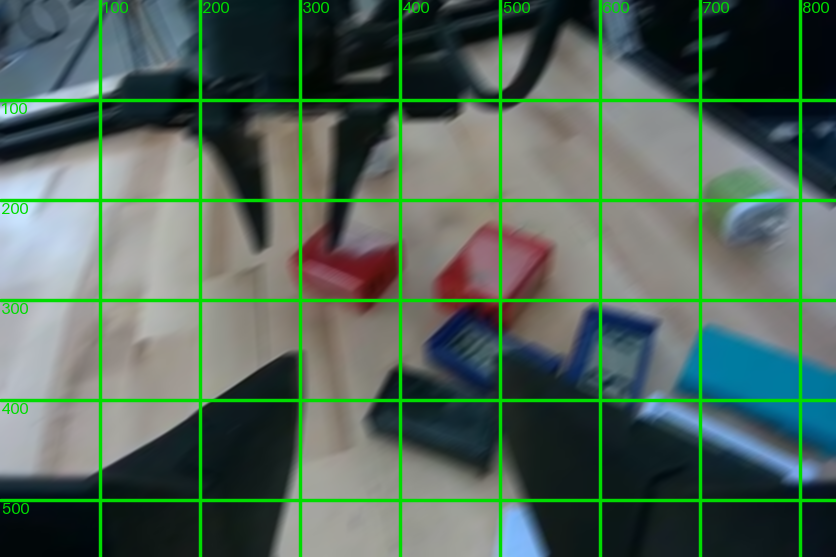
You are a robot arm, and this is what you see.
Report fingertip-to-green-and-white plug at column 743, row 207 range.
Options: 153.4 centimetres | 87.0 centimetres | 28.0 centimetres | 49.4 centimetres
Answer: 28.0 centimetres
